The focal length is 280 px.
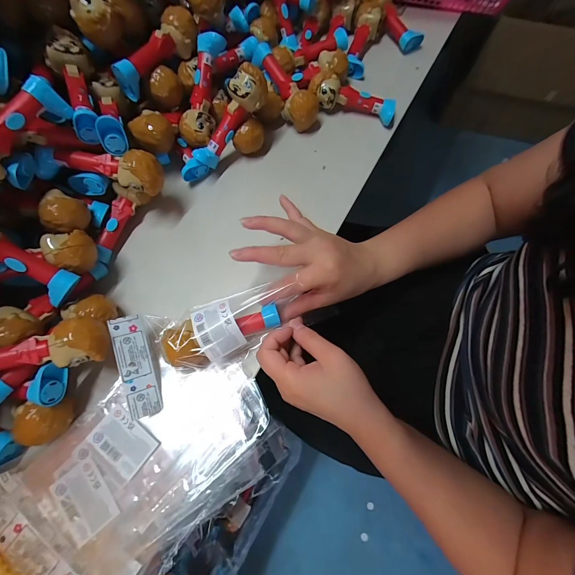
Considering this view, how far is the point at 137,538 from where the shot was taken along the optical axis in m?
0.249

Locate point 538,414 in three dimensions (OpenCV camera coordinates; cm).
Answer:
(18.8, 9.5, 21.0)

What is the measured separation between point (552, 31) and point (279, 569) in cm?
211.4

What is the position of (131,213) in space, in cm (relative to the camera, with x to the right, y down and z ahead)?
(-19.3, -9.2, 34.7)

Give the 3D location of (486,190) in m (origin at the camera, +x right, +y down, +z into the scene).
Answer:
(0.254, -0.123, 0.356)

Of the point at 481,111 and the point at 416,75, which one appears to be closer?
the point at 416,75

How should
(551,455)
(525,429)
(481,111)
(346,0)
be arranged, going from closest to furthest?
(551,455) → (525,429) → (346,0) → (481,111)

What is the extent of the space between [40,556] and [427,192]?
5.882 feet

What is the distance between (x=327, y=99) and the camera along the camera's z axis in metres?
0.396

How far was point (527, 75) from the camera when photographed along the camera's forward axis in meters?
1.156

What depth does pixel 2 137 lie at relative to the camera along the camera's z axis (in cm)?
24.5

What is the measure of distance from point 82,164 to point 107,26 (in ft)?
0.474

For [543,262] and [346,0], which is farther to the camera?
[346,0]

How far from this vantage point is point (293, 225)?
0.287 metres

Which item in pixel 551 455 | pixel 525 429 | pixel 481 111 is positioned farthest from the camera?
pixel 481 111

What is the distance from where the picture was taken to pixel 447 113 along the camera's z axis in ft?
4.103

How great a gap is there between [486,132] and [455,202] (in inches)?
53.22

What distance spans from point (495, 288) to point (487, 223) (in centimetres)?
10.2

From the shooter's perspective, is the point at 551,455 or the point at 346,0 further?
the point at 346,0

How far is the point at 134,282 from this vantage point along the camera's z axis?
33.4 cm

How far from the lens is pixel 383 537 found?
857mm

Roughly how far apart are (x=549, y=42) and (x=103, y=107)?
5.351ft

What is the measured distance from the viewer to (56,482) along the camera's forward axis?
10.12 inches
